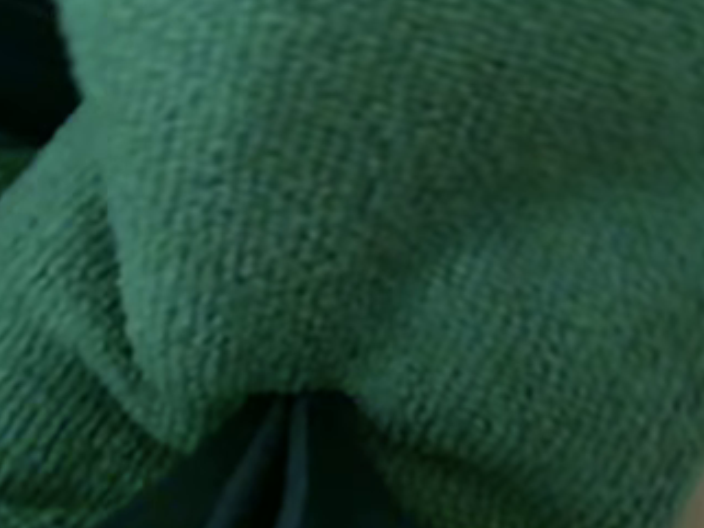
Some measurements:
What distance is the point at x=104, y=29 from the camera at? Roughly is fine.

0.10 meters

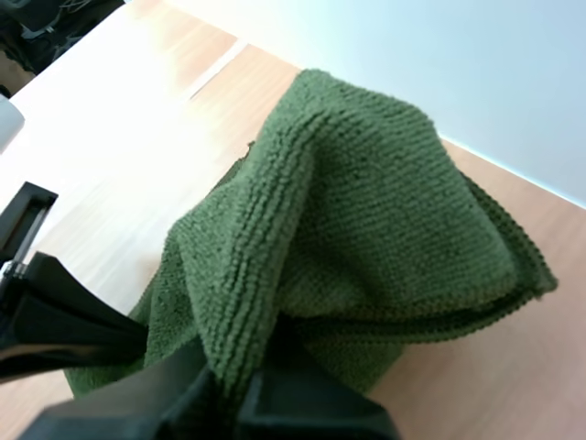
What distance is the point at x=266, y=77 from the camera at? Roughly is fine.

0.30 meters

